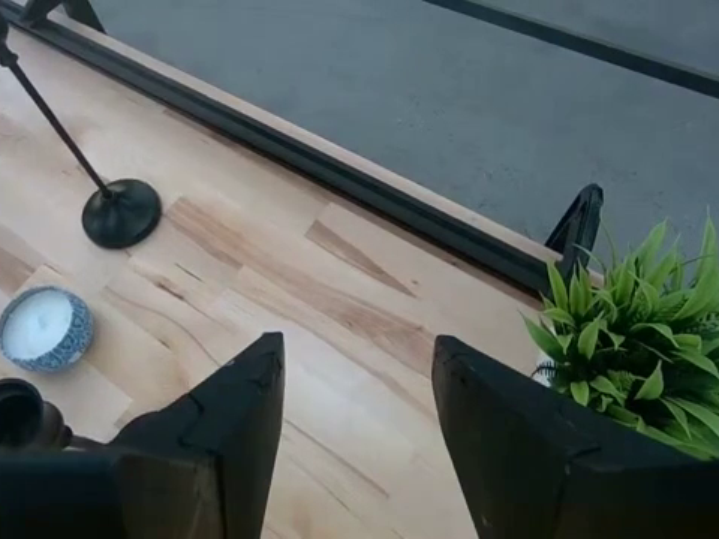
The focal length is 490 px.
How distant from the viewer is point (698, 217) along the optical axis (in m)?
1.375

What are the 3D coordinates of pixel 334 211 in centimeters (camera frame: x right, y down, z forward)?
(-2.2, -4.8, 40.4)

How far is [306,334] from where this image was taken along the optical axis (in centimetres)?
35.7

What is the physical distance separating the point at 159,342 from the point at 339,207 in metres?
0.179

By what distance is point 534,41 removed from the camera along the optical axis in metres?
1.687

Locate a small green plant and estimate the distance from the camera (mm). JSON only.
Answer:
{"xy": [650, 337], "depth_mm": 224}

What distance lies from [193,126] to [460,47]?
1.464m

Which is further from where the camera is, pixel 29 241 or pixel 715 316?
pixel 29 241

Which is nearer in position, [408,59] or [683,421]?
[683,421]

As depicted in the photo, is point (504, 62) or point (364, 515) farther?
point (504, 62)

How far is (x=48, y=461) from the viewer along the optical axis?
3.3 cm

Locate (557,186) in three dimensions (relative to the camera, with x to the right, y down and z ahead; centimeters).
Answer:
(55.5, -23.5, 142.3)

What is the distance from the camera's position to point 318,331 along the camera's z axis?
35.8cm

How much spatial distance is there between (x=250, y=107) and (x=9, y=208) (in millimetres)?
238

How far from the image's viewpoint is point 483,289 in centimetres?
37.3

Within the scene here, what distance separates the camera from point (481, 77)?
161.3cm

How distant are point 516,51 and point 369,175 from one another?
59.37 inches

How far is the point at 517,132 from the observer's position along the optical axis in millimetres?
1510
